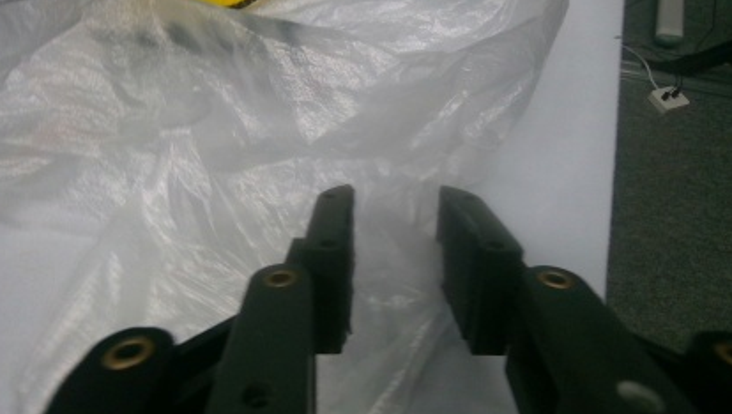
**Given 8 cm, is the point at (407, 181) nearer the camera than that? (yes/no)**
no

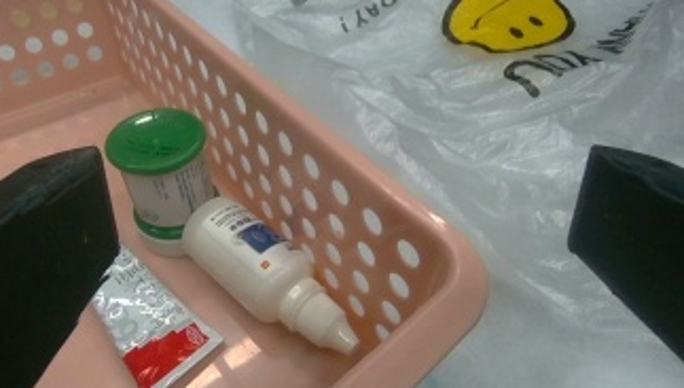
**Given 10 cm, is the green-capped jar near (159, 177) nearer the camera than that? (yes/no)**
no

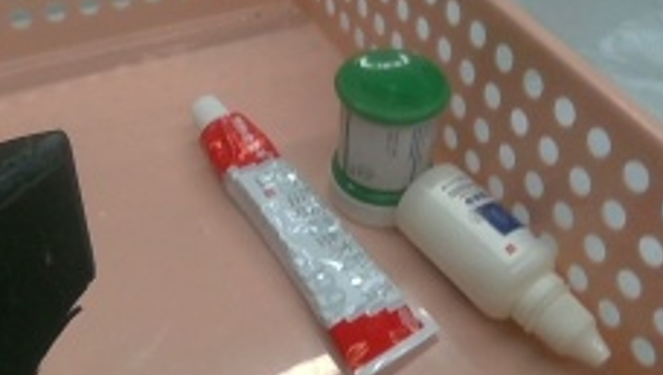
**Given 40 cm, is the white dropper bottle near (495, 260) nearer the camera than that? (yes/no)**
yes

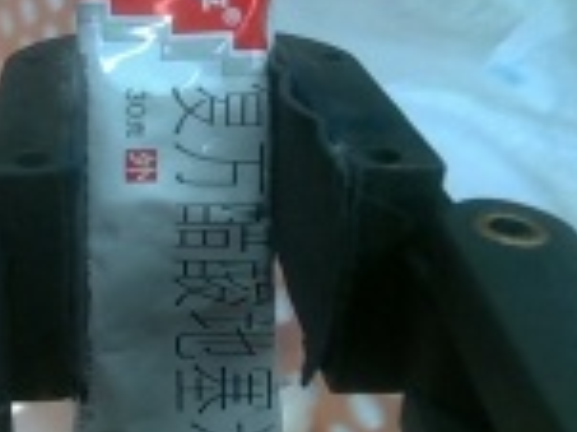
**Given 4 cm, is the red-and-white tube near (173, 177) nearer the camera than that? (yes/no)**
no

